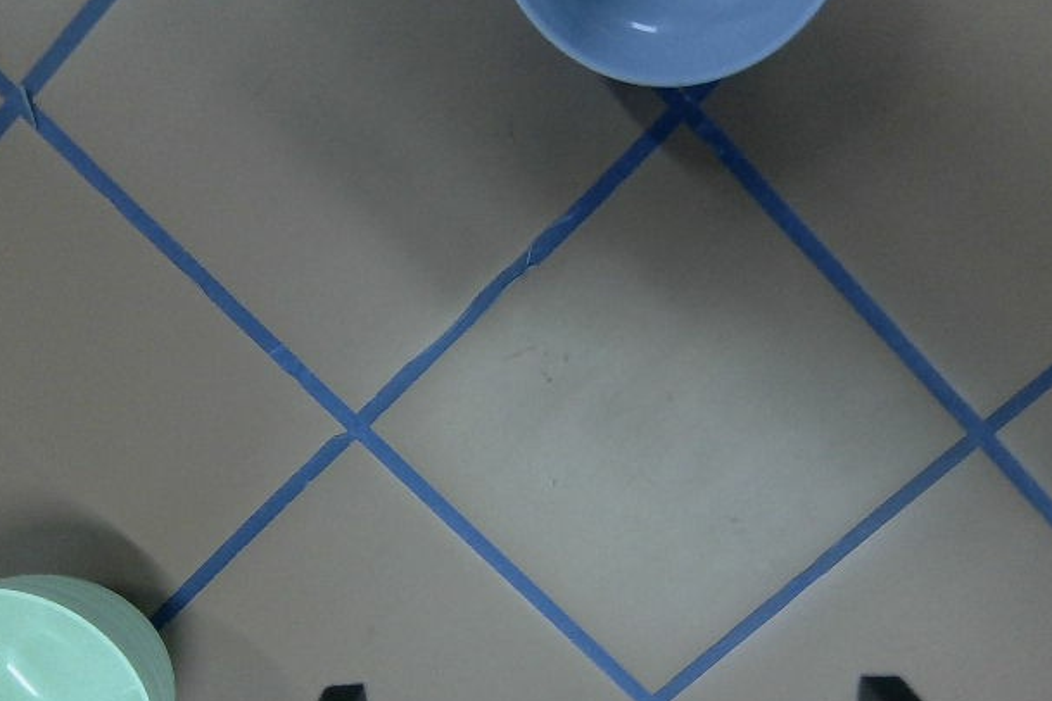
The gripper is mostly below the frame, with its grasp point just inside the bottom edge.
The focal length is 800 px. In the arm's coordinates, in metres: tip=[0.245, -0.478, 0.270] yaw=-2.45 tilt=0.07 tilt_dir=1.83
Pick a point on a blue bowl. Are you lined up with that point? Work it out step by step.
Blue bowl: pixel (634, 37)
Where the gripper would land: (587, 424)
Offset right in the image ≈ 0.023 m
Offset up in the image ≈ 0.190 m
Image right, in the arm's axes = (cos(yaw), sin(yaw)) = (cos(-2.45), sin(-2.45)) = (-0.770, -0.638)
Image up, in the arm's axes = (-sin(yaw), cos(yaw)) = (0.638, -0.770)
Move = offset right * image right + offset up * image up = 0.023 * (-0.770, -0.638) + 0.190 * (0.638, -0.770) = (0.104, -0.161) m
Goal = tip + move = (0.245, -0.478) + (0.104, -0.161) = (0.349, -0.639) m
Length of the move = sqrt(0.104^2 + (-0.161)^2) = 0.192 m
Lined up (within 0.02 m)? 0.192 >= 0.02, so no
